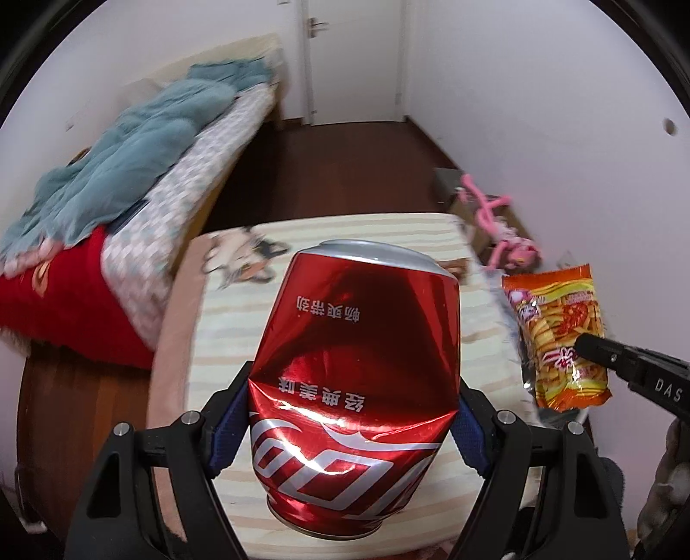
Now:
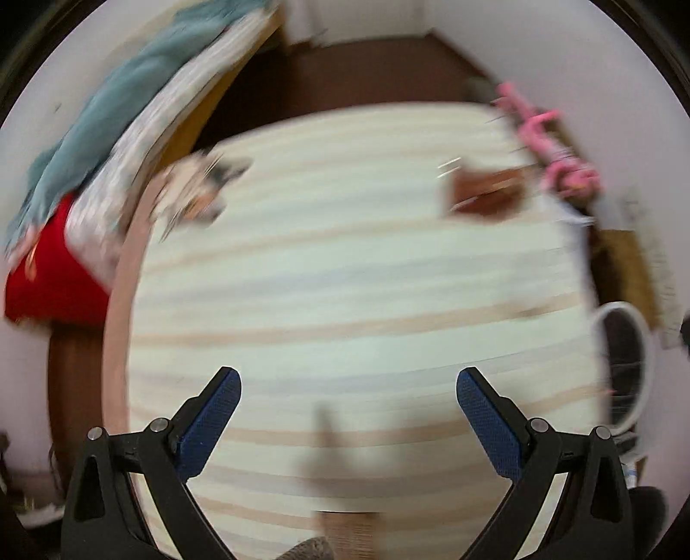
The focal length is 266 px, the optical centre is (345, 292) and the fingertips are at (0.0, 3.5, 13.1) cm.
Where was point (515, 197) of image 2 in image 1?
[461, 276]
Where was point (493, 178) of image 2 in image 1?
[447, 265]
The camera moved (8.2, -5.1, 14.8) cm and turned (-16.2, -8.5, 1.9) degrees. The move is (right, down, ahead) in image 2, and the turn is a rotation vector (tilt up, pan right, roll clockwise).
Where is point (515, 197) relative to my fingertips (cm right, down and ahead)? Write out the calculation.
Match in image 1: (461, 276)
Lens distortion: too large to triangulate
Depth ≈ 20.8 cm
Right of the camera ≈ 16.6 cm
Down from the camera ≈ -9.3 cm
Offset = (right, down, depth) − fingertips = (16.6, -9.3, 20.8) − (0.0, 3.5, 13.1) = (16.6, -12.8, 7.7) cm
Between the fingers? no
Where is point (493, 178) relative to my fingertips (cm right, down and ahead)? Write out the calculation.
Match in image 1: (447, 265)
Lens distortion: too large to triangulate
Depth ≈ 19.5 cm
Right of the camera ≈ 13.2 cm
Down from the camera ≈ -10.2 cm
Offset = (right, down, depth) − fingertips = (13.2, -10.2, 19.5) − (0.0, 3.5, 13.1) = (13.2, -13.7, 6.4) cm
Between the fingers? no
